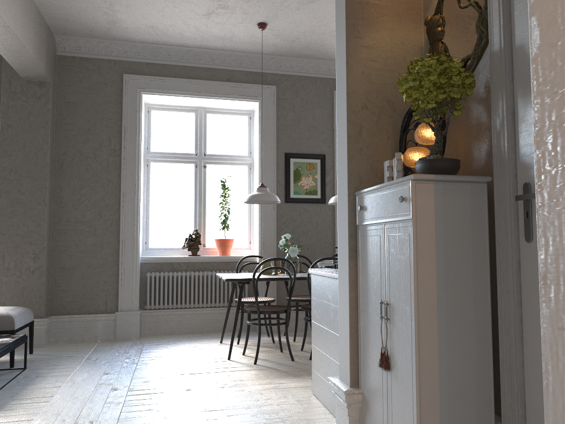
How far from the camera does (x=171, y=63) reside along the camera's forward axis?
225 inches

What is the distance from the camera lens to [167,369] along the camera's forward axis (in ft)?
13.3

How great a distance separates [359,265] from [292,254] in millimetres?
2231

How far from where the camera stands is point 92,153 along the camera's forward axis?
17.8 feet

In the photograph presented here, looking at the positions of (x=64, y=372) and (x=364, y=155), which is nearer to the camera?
(x=364, y=155)

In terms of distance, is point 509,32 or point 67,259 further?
point 67,259

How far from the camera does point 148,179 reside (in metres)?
5.94

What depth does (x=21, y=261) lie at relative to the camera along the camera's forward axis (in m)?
5.00

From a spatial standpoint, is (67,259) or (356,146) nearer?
(356,146)

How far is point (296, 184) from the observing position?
5986mm

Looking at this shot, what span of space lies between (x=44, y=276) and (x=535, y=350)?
4.79 metres

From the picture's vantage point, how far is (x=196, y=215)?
605cm

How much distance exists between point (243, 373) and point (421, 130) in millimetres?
2555

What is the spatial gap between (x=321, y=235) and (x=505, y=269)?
4.13m

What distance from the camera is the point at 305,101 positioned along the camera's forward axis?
240 inches

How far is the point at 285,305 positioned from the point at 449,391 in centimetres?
403

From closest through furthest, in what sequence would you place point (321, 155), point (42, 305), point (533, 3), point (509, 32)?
1. point (533, 3)
2. point (509, 32)
3. point (42, 305)
4. point (321, 155)

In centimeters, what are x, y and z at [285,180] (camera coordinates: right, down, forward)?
(-22, -38, 595)

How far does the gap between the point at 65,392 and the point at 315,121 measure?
13.2 ft

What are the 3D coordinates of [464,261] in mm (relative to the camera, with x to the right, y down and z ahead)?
(649, 202, 1974)

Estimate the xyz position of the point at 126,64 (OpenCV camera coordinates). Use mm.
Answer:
(-2030, -1688, 5588)

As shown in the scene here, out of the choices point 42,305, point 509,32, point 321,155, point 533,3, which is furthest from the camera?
point 321,155

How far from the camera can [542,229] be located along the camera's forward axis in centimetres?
70
